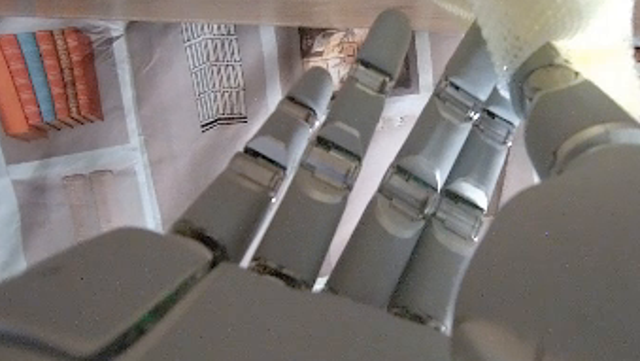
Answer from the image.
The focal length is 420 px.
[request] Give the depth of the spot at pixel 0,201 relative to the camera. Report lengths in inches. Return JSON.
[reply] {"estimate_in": 23.7}
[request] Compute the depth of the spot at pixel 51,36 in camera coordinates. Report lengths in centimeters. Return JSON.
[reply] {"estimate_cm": 57.4}
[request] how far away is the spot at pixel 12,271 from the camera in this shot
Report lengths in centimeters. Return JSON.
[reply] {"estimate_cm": 60.9}
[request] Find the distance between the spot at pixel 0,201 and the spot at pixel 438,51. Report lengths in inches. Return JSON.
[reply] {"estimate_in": 22.5}
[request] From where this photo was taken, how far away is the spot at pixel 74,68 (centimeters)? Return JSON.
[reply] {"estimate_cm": 57.6}
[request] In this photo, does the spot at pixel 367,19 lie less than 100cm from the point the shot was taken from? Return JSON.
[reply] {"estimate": true}
